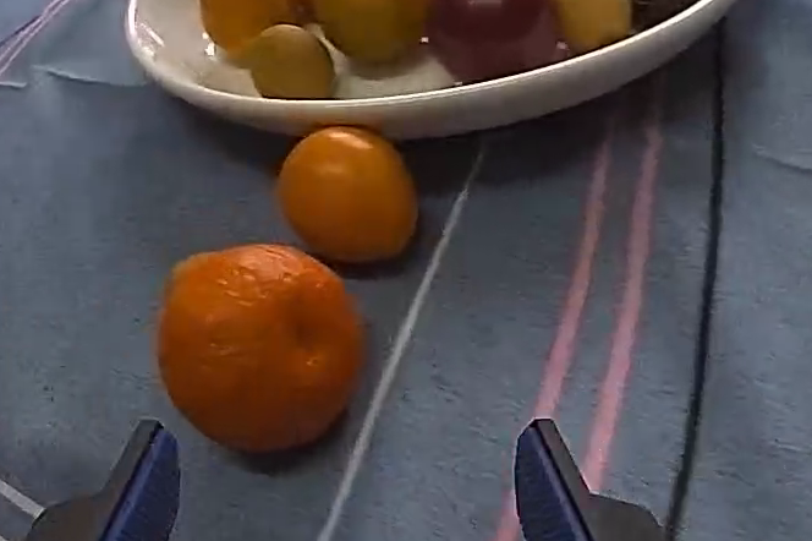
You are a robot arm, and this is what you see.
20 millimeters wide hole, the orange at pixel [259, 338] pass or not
no
